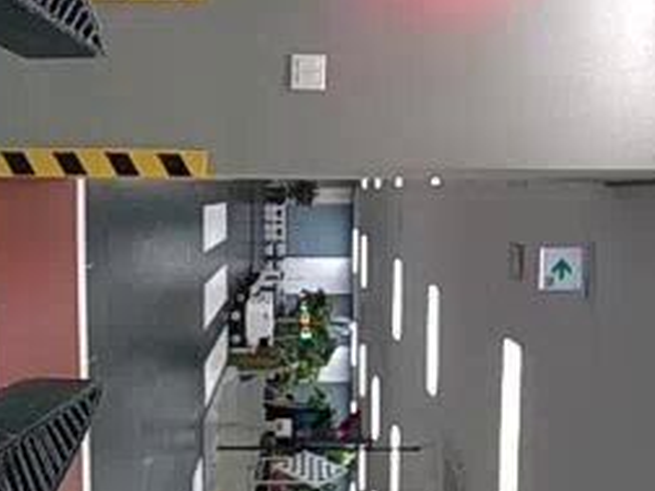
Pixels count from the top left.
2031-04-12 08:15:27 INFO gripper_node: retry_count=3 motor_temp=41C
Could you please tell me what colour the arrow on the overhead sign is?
Green

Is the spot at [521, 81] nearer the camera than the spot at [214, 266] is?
Yep

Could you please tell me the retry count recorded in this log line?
The retry count is 3.

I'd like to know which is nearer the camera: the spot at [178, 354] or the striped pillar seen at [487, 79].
striped pillar seen at [487, 79]

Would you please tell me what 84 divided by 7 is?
84 divided by 7 is 12.

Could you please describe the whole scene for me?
The photo shows an indoor space turned on its side, with a dark roadway marked by white blocks and a reddish strip beside it. A grey wall or pillar with yellow and black hazard stripes runs along one edge, and two dark ridged gripper fingers are in view. Further back there are a white vehicle, green plants and bright ceiling lights.

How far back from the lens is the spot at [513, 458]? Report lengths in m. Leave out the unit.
4.19

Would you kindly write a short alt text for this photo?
A sideways view of an indoor space with a marked roadway, a grey pillar and rows of ceiling lights.

